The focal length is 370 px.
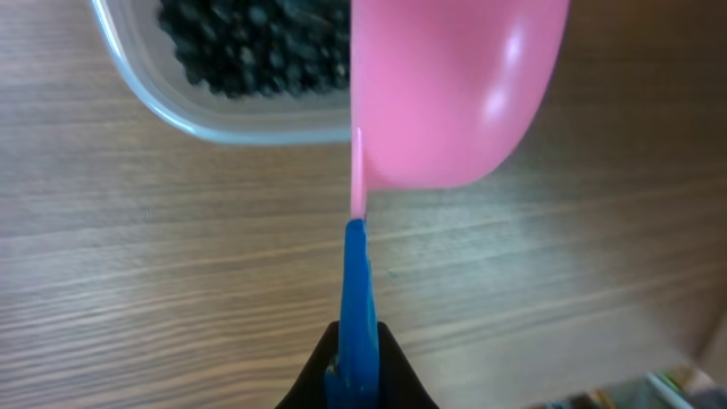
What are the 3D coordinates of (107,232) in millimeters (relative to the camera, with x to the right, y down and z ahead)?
(-154, 17, 222)

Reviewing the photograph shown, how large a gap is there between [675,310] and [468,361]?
258mm

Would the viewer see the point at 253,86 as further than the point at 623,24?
No

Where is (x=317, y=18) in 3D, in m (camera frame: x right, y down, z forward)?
(-0.019, -0.085, 0.168)

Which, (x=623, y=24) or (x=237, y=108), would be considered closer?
(x=237, y=108)

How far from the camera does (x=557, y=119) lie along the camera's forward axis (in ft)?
0.862

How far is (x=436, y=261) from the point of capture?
0.296m

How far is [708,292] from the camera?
41.4cm

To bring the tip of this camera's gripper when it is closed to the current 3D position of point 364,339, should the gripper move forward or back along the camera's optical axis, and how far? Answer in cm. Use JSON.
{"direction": "back", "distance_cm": 2.8}

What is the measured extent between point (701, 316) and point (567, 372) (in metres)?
0.179

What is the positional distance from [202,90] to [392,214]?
155 mm

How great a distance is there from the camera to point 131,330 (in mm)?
258

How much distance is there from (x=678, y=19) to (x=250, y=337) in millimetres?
382

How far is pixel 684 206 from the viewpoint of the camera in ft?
1.109

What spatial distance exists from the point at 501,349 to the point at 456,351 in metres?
0.053

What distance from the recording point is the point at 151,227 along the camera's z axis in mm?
228

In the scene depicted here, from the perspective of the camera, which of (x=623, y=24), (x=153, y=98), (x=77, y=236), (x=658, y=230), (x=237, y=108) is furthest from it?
(x=658, y=230)

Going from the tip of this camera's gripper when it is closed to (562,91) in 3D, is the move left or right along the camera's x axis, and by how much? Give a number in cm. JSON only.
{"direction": "right", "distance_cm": 14.1}

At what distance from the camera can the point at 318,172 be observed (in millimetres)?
237

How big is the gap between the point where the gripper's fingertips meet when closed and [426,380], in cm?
31.1

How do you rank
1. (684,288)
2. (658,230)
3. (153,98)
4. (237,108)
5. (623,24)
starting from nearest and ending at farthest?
(153,98), (237,108), (623,24), (658,230), (684,288)

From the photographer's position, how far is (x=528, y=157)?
0.272 meters

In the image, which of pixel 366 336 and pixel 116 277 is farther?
pixel 116 277

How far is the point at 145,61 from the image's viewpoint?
130 millimetres

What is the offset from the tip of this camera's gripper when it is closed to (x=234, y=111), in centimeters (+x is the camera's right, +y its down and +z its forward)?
(-5.1, -7.2, 5.5)

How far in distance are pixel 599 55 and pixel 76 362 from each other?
0.422m

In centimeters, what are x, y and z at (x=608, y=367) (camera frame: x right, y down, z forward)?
(29.8, 19.6, 43.7)
